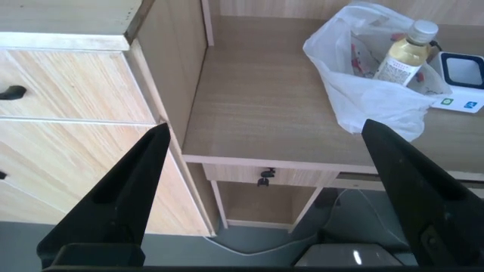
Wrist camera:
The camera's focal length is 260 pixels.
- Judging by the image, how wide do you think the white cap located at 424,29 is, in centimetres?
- About 3.7 centimetres, judging by the image.
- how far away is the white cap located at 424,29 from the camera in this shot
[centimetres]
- I'd estimate 39.0 centimetres.
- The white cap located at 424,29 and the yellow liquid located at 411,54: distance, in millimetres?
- The distance is about 39 millimetres.
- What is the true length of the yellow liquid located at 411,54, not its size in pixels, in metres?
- It's about 0.059 metres long.
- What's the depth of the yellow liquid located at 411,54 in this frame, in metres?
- Maybe 0.413 metres.
